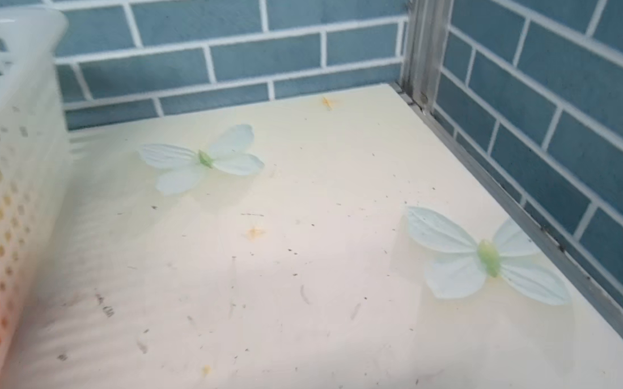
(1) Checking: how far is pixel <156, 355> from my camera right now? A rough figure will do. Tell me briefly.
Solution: It's 0.20 meters away.
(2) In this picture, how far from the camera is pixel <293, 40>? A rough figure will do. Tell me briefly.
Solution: Pixel <293, 40> sits about 0.45 meters away.
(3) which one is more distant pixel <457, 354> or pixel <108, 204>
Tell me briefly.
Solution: Probably pixel <108, 204>.
